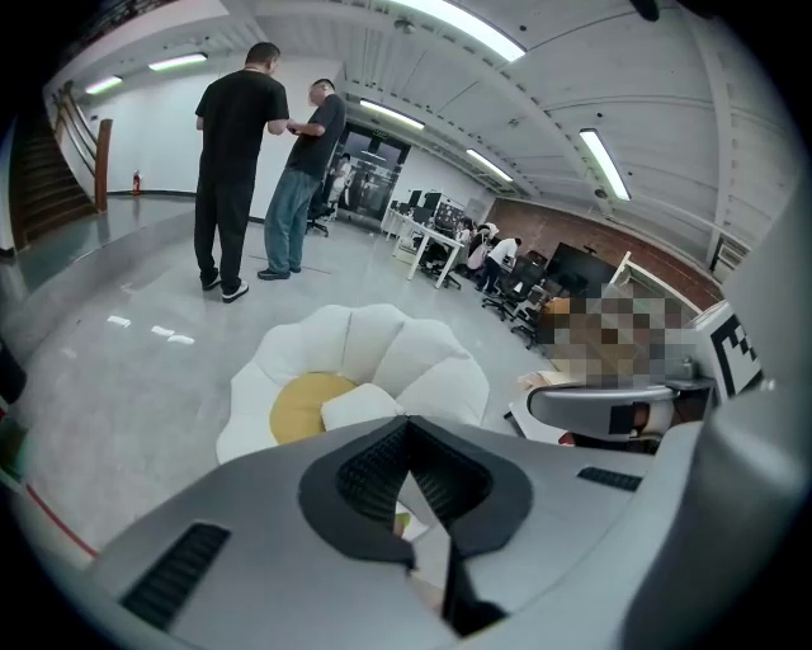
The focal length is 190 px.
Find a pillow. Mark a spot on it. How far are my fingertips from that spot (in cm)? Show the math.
Where the fingertips would meet: at (419, 413), depth ≈ 11.0 cm
Pillow: at (358, 406), depth ≈ 53.3 cm
Ahead = object depth - fingertip depth = 53.3 - 11.0 = 42.3 cm
Right of the fingertips ≈ -15.0 cm
Down from the fingertips ≈ 18.9 cm
Total distance = √(ahead² + right² + down²) = √(42.3² + (-15.0)² + 18.9²) = 48.7 cm
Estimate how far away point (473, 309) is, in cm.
279.0
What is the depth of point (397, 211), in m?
3.753
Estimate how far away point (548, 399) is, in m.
0.114
